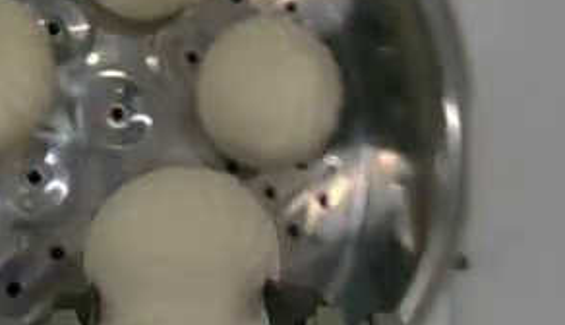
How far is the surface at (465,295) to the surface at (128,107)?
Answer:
~0.331 meters.
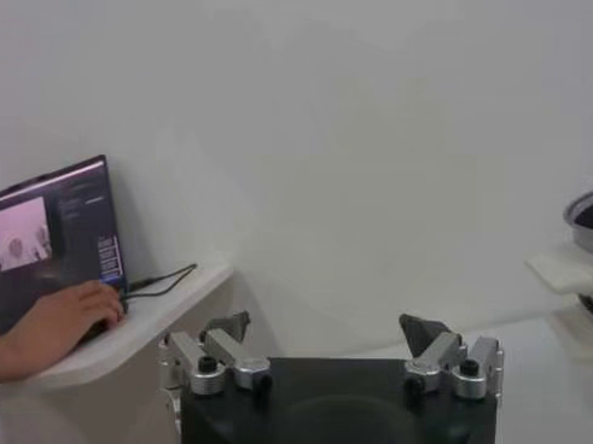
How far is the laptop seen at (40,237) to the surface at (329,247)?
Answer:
~0.541 meters.
